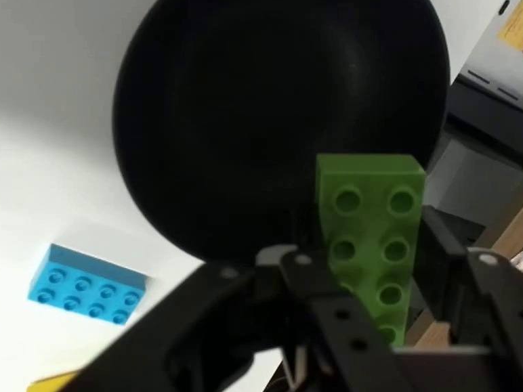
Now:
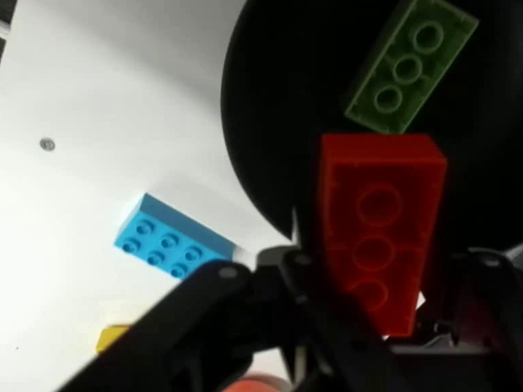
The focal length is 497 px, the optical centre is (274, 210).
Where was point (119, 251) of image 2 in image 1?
[34, 303]
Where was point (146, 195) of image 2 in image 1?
[53, 245]
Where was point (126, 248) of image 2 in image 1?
[40, 299]
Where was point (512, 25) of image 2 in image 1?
[342, 54]
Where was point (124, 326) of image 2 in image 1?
[50, 377]
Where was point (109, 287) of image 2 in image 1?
[28, 342]
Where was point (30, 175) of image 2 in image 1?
out of view
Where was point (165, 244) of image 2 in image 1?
[79, 287]
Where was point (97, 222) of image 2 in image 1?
[7, 280]
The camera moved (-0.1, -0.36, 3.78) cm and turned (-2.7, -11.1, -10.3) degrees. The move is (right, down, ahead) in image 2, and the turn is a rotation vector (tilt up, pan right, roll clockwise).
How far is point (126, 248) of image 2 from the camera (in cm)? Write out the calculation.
Match in image 1: (40, 299)
Lens distortion: small
With the camera's turn undone = (40, 299) rotated by (2.7, 11.1, 10.3) degrees = (141, 238)
Shift in x = 141 - 126 = 15 px
Pixels from centre = 141 - 274 = -133 px
Depth = (focal length × move right - pixels from centre × move ahead) / shift = (497 × (-0.1) - (-133) × 3.78) / 15 = (-49.7 - (-502.74)) / 15 = 453.04 / 15 = 30.2 cm
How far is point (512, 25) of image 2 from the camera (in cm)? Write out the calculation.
Match in image 1: (342, 54)
Lens distortion: small
With the camera's turn undone = (342, 54) rotated by (2.7, 11.1, 10.3) degrees = (477, 44)
Shift in x = 477 - 512 = -35 px
Pixels from centre = 477 - 274 = 203 px
Depth = (focal length × move right - pixels from centre × move ahead) / shift = (497 × (-0.1) - 203 × 3.78) / (-35) = (-49.7 - 767.34) / (-35) = -817.04 / (-35) = 23.3 cm
